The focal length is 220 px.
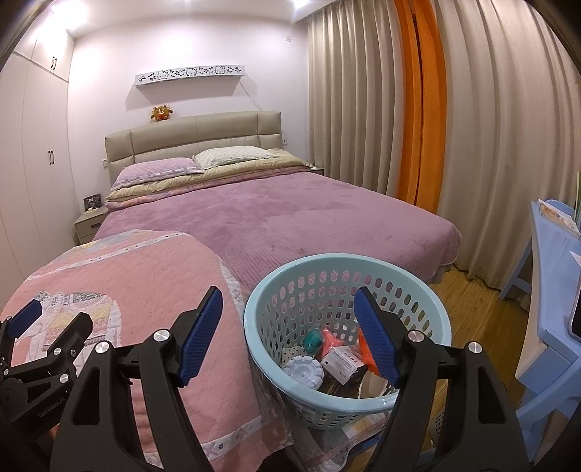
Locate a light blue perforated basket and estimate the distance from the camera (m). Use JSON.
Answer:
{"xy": [429, 301], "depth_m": 0.264}

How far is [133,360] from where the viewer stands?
0.193ft

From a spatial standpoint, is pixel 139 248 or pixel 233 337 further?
pixel 139 248

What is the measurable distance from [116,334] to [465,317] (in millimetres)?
1486

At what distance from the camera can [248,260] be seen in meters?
0.668

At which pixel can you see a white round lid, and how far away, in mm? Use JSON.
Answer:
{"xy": [303, 371], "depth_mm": 224}

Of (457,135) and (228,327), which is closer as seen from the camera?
(228,327)

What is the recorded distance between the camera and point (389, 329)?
79 mm

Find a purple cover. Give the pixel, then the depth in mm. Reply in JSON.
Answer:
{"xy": [291, 214], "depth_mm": 998}

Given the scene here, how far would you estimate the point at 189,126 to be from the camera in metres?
1.790

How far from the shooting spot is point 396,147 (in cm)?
158.7

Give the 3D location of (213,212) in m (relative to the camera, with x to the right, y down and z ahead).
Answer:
(-0.379, -0.115, 1.055)

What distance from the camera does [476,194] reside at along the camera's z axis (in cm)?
109.8

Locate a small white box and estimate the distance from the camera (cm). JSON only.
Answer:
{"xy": [343, 364], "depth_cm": 27.8}

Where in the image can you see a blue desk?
(552,254)

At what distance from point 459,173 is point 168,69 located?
2.653 m

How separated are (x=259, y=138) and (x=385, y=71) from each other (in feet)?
4.706

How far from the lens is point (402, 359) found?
6.5 cm

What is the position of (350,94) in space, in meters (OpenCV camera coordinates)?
(0.579, -1.374, 1.801)

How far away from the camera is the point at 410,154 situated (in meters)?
1.519

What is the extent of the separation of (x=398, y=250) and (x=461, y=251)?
1.063 m

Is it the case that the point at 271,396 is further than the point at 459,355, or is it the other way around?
the point at 271,396
